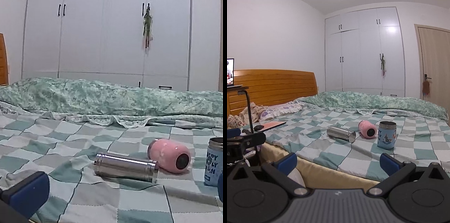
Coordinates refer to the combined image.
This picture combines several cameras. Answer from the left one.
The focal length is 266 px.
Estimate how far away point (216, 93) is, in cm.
150.1
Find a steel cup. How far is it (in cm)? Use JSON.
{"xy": [126, 166], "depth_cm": 61.8}
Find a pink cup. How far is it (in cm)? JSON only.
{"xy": [169, 156], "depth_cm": 69.2}
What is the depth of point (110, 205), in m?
0.481
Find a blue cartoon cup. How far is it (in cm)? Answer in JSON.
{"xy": [221, 162], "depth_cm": 57.7}
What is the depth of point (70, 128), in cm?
112.6
